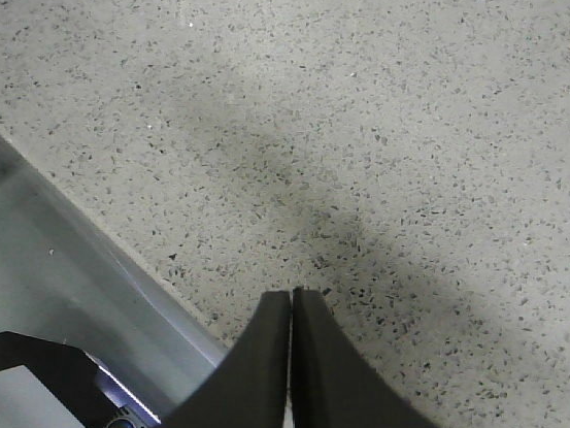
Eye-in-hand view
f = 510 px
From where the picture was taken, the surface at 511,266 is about 22 cm away.
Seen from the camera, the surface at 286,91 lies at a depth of 26 cm.
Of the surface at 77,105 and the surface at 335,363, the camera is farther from the surface at 77,105.
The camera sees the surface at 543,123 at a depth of 25 cm.
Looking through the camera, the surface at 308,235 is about 22 cm away.
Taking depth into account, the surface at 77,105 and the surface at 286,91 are 10 cm apart.
